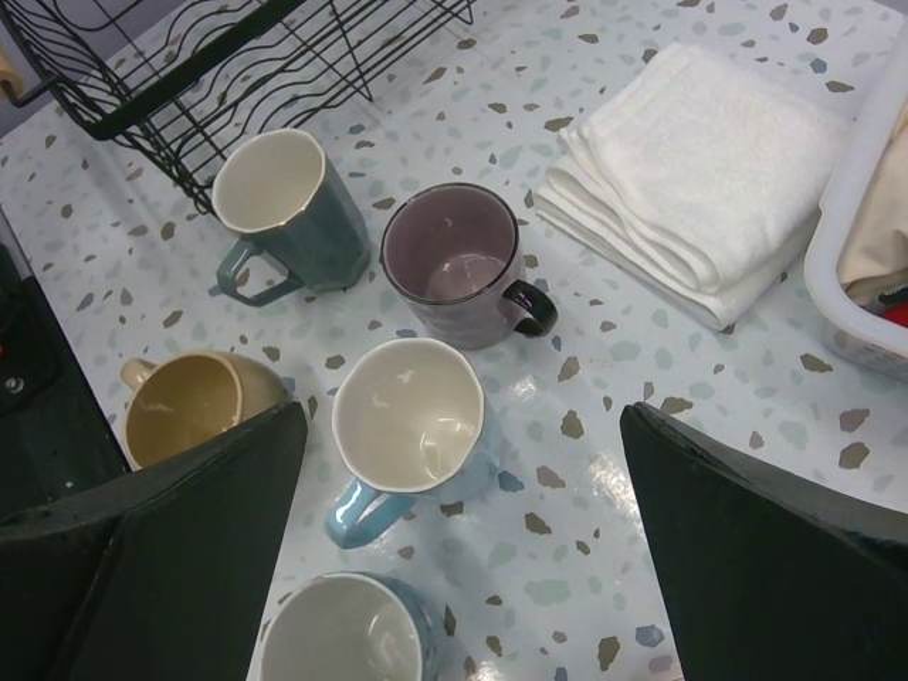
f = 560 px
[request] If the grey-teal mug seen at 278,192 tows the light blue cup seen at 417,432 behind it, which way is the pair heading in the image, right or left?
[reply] left
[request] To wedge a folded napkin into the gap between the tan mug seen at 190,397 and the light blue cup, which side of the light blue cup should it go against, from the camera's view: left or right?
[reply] left
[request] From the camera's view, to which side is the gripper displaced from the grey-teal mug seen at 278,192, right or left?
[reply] right
